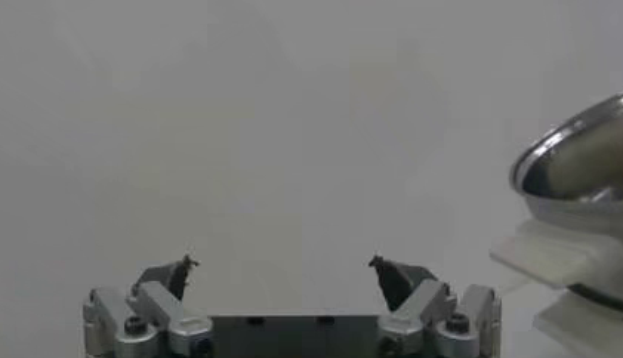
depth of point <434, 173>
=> Approx. 644 mm
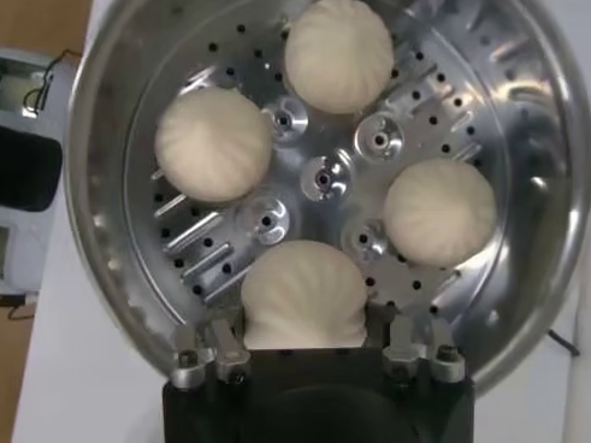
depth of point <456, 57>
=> Approx. 300 mm
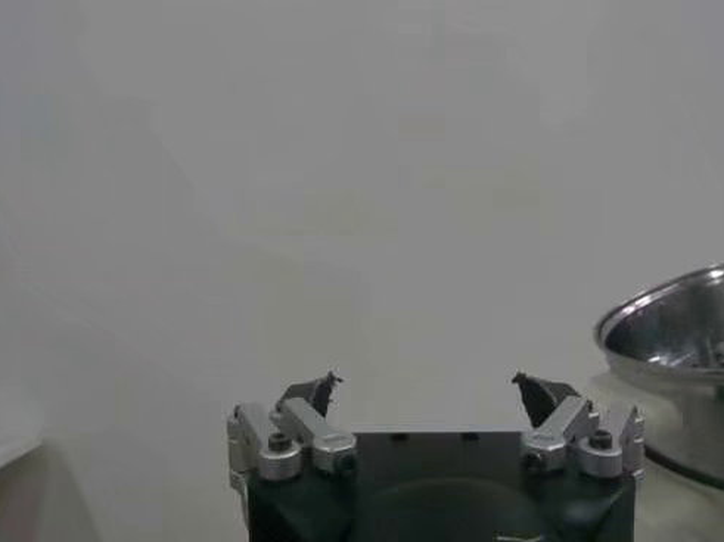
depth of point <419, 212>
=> Approx. 614 mm
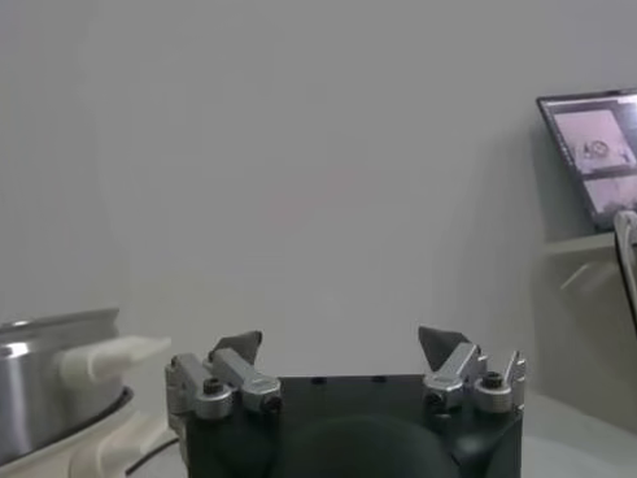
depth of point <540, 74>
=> Approx. 726 mm
